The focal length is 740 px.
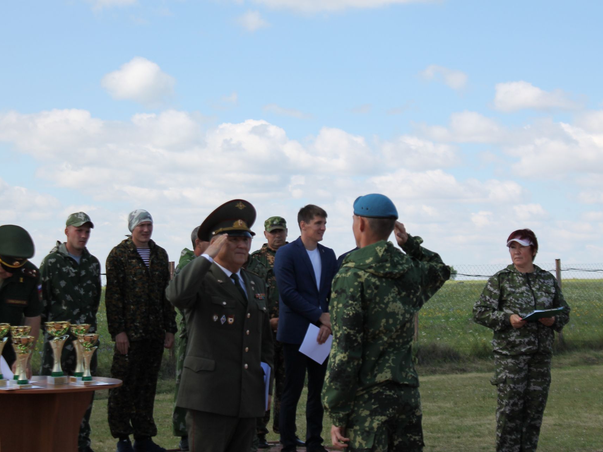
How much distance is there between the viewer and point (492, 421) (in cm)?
841

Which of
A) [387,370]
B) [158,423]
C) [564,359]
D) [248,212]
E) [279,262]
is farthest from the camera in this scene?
[564,359]

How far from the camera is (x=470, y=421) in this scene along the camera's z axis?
27.7 ft

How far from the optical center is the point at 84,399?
5186 mm

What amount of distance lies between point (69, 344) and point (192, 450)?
8.79ft

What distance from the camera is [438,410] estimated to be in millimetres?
9170

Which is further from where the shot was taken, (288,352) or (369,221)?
(288,352)

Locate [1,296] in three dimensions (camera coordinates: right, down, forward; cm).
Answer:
(-217, 51, 532)

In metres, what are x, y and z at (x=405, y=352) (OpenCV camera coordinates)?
(0.53, 0.65, 3.76)

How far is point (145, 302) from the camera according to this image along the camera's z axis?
22.5 feet

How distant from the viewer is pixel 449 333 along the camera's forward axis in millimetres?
17122

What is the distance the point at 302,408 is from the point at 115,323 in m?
3.58

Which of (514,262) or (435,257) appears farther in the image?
(514,262)

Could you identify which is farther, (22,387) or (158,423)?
(158,423)

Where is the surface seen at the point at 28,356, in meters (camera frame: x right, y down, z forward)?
(-1.80, 0.86, 4.84)

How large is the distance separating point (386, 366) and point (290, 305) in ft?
9.63

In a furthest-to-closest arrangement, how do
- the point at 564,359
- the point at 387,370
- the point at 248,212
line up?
the point at 564,359 > the point at 248,212 > the point at 387,370

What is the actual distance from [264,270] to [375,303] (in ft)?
13.4

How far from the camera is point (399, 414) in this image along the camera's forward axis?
12.1 ft

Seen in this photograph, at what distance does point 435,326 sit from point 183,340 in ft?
42.8

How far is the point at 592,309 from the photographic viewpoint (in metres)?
19.9

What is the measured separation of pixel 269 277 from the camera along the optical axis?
7725 millimetres

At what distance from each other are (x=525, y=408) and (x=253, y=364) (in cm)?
309
